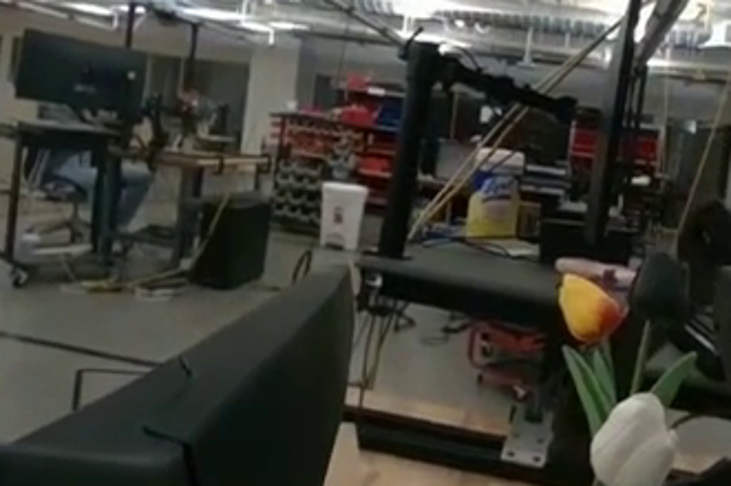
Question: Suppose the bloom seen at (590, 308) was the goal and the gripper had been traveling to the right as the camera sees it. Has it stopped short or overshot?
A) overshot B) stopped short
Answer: B

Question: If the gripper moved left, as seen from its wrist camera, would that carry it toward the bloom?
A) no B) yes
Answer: A

